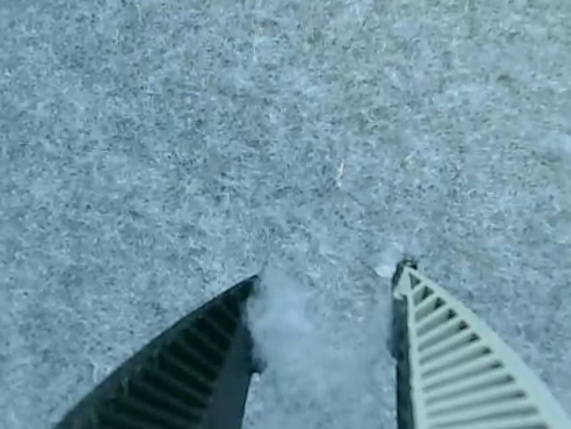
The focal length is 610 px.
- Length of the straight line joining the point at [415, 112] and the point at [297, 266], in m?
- around 0.054 m
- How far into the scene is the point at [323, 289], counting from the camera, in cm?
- around 16.8 cm
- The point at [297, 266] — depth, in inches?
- around 6.7 in
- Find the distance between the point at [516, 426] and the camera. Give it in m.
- around 0.088 m
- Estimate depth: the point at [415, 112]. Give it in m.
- around 0.168 m
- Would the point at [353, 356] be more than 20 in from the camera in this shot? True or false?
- false
